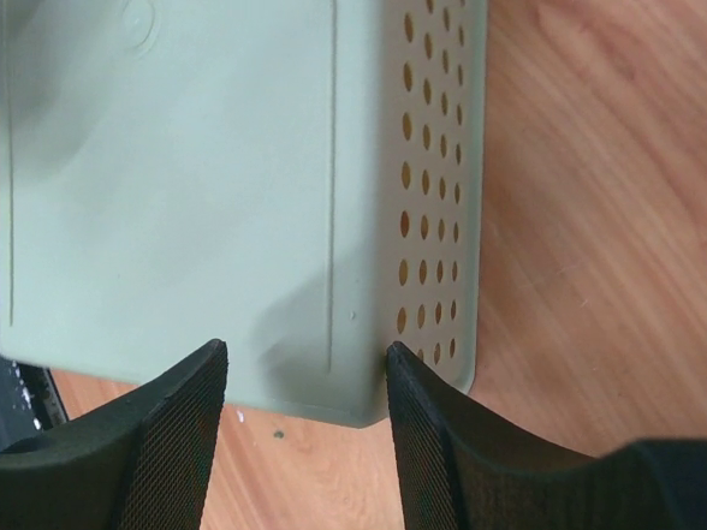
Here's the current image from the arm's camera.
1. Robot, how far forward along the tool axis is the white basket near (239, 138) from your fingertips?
5.7 cm
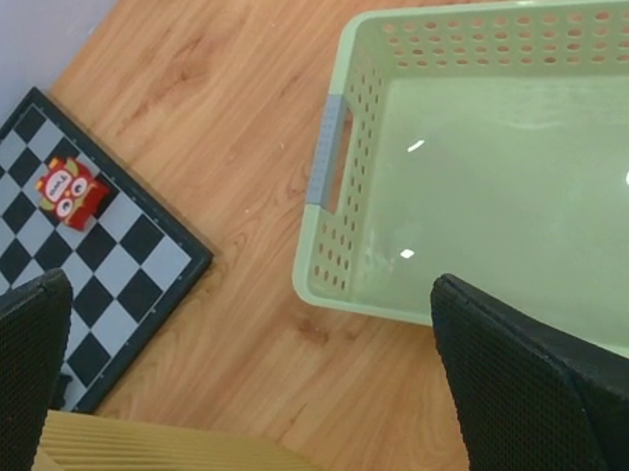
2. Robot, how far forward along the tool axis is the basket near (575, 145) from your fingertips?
22.1 cm
